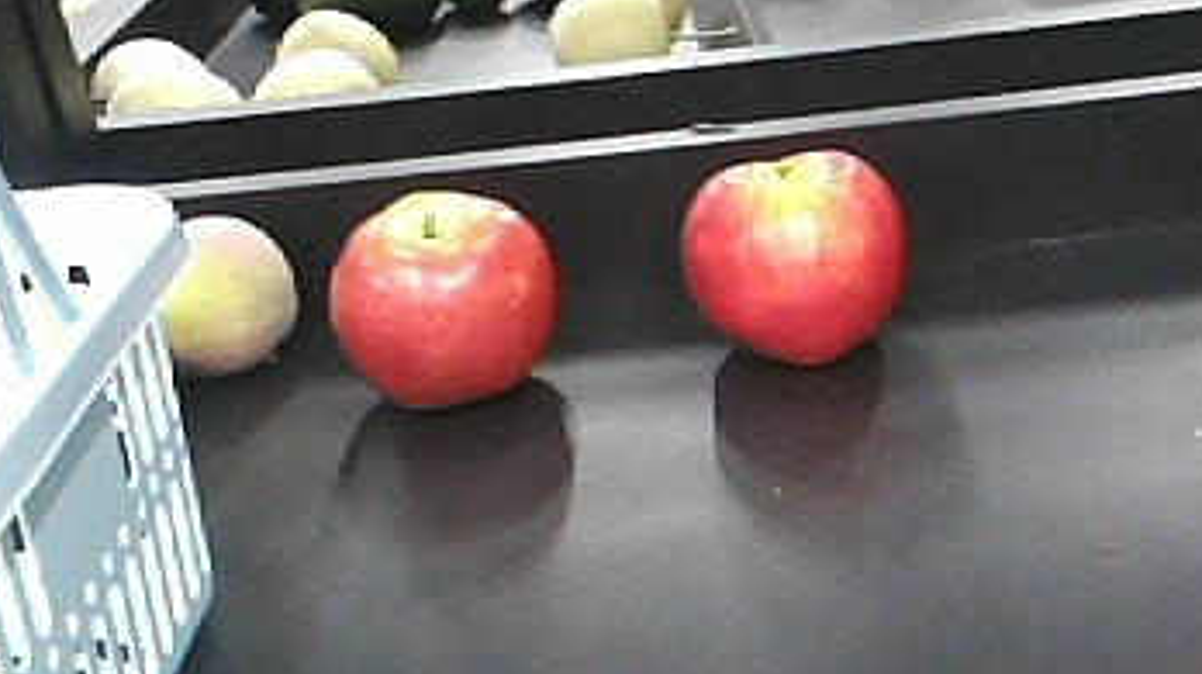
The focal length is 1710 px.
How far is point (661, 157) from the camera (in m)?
0.828
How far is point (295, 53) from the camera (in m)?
1.084
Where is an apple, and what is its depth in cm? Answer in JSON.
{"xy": [447, 278], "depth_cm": 71.5}
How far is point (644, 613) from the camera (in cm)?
60.3
